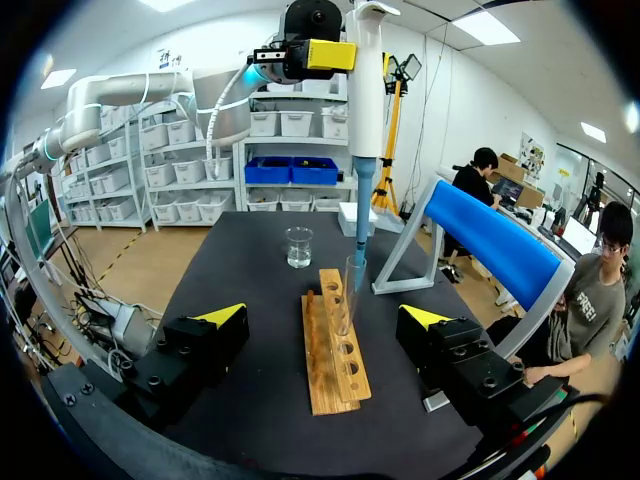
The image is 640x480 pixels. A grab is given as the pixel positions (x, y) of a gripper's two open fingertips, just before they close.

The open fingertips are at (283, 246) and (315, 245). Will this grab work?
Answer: Yes

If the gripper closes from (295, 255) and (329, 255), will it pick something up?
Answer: No

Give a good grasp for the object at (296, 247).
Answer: [[282, 244], [316, 245]]

